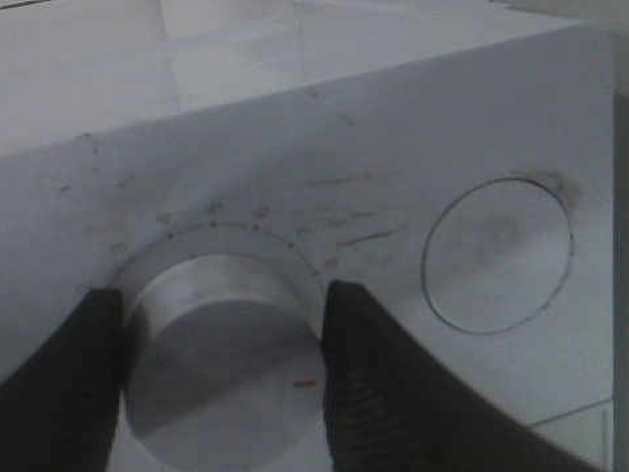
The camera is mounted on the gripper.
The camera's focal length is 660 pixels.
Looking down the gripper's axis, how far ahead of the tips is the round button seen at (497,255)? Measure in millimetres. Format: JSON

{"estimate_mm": 23}

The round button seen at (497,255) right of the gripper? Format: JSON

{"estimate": true}

